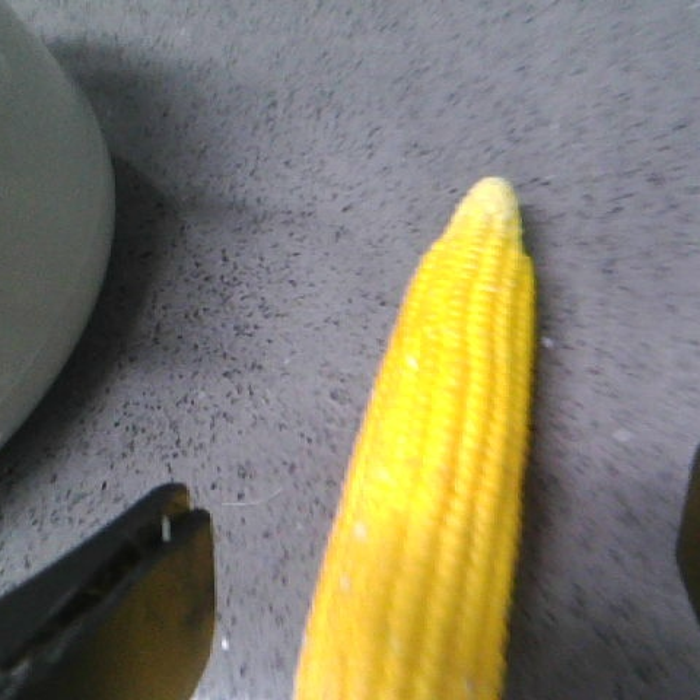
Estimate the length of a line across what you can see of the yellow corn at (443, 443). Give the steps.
Physical size ≈ 4.7 cm
Edge pixels: (359, 434), (524, 452)
Size in the image = √((524 - 359)² + (452 - 434)²) = 166 px
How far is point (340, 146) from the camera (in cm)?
30.7
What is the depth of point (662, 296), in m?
0.25
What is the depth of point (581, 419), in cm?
23.6
